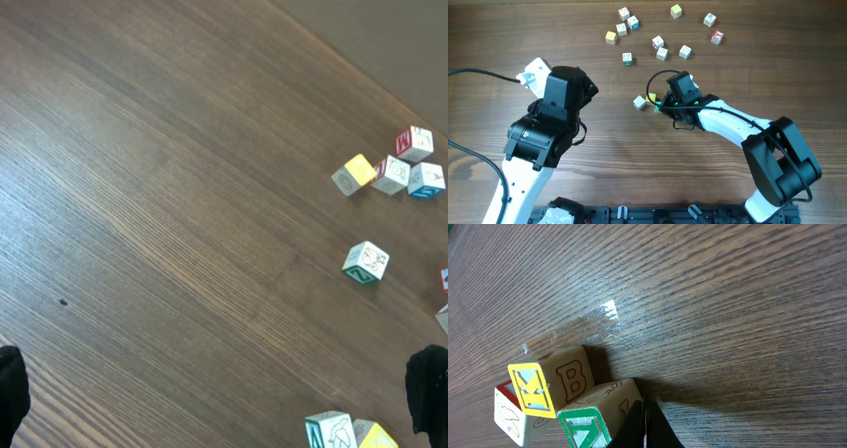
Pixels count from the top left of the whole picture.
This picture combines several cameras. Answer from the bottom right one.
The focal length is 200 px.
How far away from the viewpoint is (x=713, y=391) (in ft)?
0.30

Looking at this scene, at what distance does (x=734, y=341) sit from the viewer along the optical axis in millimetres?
81

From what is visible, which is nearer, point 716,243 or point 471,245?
point 716,243

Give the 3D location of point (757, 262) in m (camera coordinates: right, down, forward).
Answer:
(0.040, -0.026, 0.072)

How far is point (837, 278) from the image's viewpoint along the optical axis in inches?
2.48

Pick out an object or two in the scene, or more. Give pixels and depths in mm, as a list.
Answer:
- green-faced cube (597, 417): 86 mm

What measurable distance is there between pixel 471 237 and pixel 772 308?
200mm

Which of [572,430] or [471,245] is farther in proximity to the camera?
[471,245]

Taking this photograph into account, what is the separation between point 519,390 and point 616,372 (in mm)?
52

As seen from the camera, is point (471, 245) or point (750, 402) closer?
point (750, 402)

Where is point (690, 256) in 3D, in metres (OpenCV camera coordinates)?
(0.018, -0.032, 0.081)

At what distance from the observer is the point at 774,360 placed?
7.6 centimetres

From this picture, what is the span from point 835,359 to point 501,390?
16.2cm

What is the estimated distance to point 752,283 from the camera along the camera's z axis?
0.07 meters

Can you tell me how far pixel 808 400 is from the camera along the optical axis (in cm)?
7.4

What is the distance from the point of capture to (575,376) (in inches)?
4.34

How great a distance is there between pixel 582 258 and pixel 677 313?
0.192 ft

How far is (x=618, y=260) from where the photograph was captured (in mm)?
97
